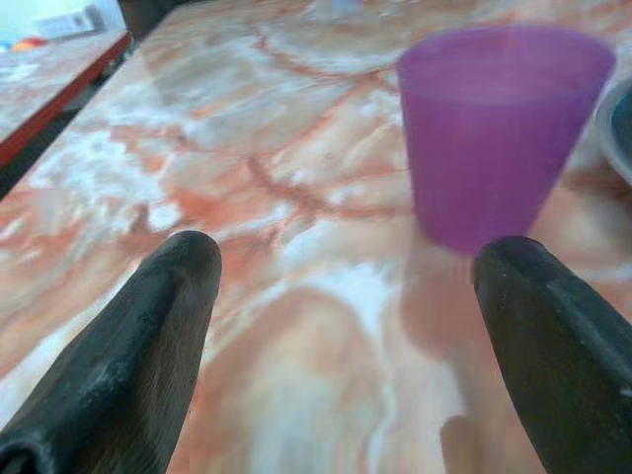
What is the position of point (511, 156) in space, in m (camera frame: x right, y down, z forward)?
(0.067, -0.026, 0.137)

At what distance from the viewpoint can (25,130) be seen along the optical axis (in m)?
0.457

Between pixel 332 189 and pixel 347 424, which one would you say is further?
pixel 332 189

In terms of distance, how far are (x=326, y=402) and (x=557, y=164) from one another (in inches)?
4.89

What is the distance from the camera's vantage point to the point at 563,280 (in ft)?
0.238

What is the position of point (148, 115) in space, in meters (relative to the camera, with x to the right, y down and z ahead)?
(-0.159, -0.111, 0.373)

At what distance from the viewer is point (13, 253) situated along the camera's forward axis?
242mm

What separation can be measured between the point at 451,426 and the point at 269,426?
62 mm

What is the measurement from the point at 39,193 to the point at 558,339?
0.338 metres

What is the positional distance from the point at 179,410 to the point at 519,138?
0.415 ft

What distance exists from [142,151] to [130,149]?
0.047 ft

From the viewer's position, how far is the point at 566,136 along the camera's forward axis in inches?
5.42

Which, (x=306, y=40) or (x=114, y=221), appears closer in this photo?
(x=114, y=221)

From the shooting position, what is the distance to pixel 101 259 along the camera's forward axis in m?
0.224

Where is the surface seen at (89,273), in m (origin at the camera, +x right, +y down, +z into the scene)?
(-0.126, 0.022, 0.217)

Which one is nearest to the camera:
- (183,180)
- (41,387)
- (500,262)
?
(41,387)

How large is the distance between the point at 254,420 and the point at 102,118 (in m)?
0.352

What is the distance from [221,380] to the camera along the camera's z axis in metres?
0.156

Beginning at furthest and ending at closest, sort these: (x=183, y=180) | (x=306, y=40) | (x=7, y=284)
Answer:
(x=306, y=40) > (x=183, y=180) > (x=7, y=284)

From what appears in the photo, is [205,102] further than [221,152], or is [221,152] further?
[205,102]

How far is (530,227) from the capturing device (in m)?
0.181

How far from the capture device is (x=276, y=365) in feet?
0.517

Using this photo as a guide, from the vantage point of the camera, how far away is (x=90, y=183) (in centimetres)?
29.0
